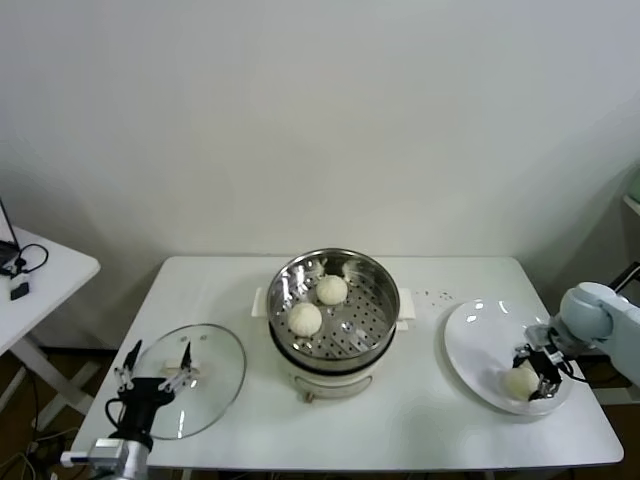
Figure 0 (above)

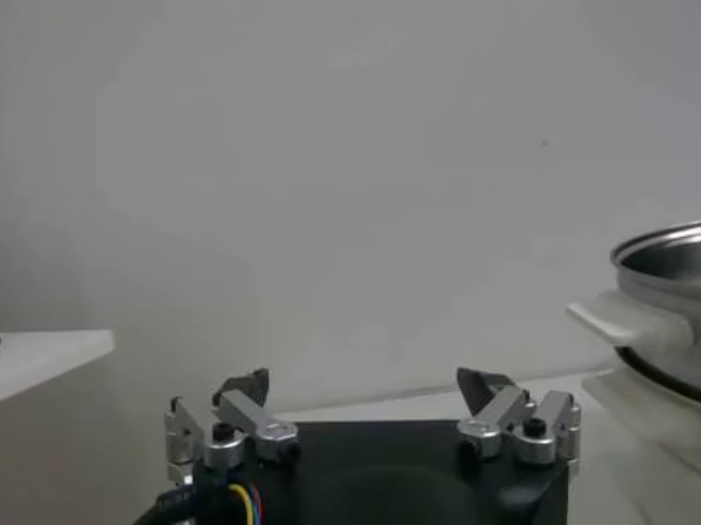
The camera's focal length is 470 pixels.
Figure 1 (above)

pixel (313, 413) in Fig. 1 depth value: 688 millimeters
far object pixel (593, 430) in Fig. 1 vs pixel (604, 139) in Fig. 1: pixel (604, 139) in Fig. 1
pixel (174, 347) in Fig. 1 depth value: 717 millimeters
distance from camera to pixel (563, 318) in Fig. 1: 667 millimeters
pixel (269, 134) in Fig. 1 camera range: 658 millimeters
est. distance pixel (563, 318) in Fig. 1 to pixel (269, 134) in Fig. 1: 486 millimeters
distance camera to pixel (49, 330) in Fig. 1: 728 millimeters
